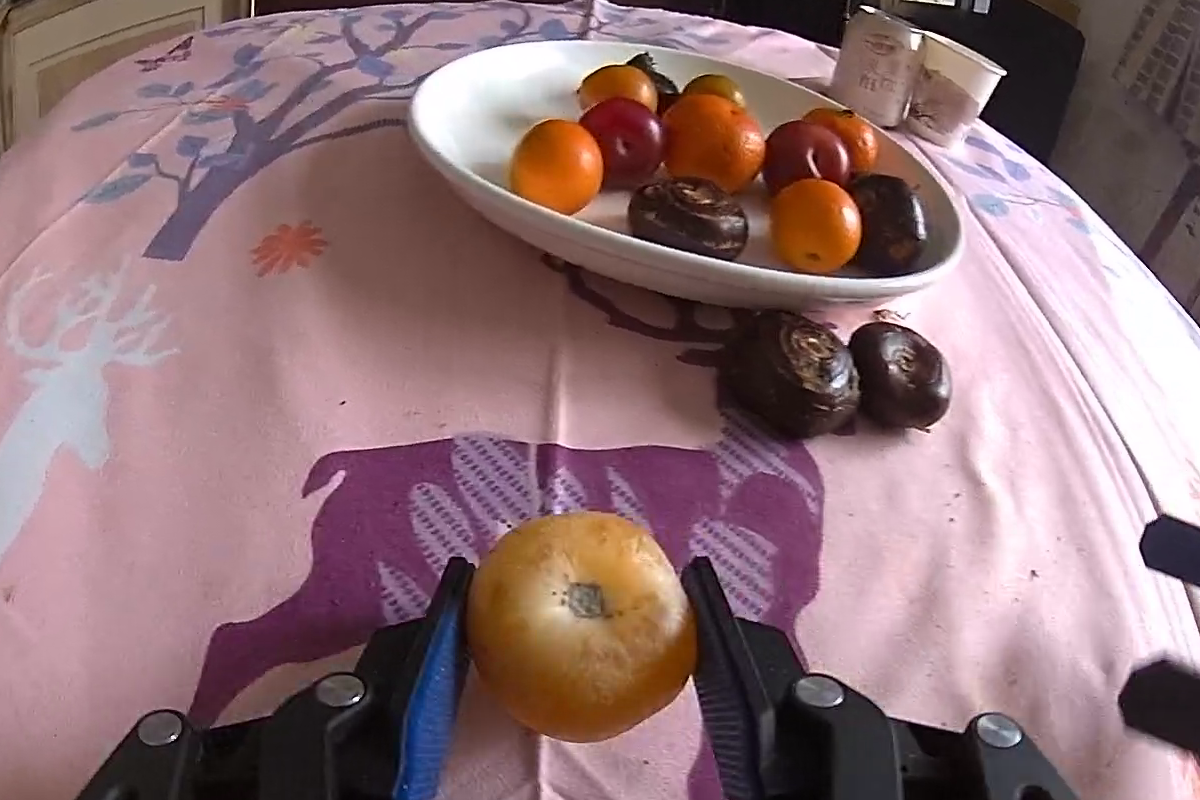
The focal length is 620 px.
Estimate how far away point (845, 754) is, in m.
0.063
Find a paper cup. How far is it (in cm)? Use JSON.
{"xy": [960, 79], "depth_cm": 34.6}
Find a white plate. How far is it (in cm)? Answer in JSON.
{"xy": [482, 102], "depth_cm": 27.1}
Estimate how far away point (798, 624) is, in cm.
14.0
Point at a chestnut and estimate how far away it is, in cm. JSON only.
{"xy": [687, 215], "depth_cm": 19.8}
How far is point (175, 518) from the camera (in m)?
0.137
